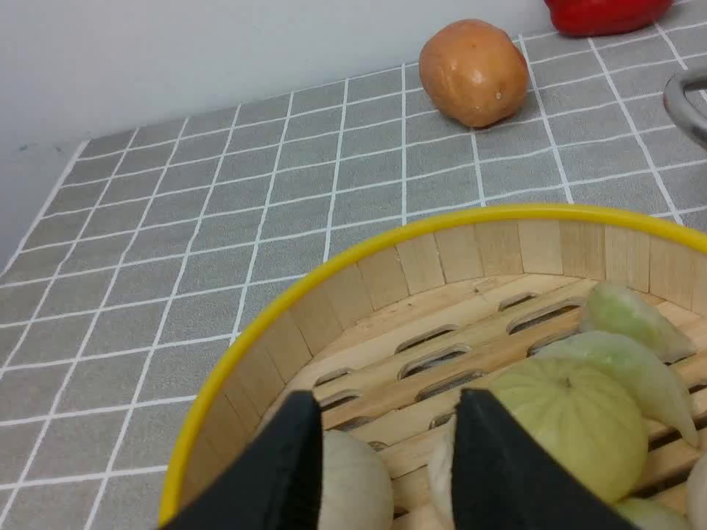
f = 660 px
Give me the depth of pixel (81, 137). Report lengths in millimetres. 565 mm
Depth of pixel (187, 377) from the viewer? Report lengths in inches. 13.1 in
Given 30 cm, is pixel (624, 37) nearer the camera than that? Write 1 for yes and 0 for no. 0
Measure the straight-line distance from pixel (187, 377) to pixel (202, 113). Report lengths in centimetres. 28.3 cm
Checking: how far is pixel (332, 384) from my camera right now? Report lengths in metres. 0.292 m
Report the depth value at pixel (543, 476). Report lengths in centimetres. 8.4 cm
